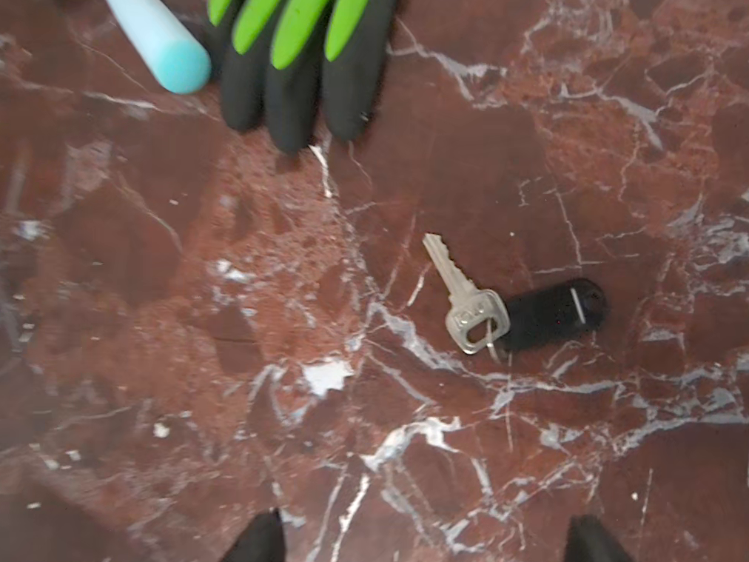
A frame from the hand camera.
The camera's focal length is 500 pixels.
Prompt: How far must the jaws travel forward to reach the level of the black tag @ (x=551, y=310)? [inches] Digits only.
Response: 4.6

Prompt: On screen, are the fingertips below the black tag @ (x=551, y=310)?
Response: yes

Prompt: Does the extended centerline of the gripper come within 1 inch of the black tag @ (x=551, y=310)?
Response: no

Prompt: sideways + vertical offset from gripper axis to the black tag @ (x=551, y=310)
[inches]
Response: right by 2.3 and down by 1.1

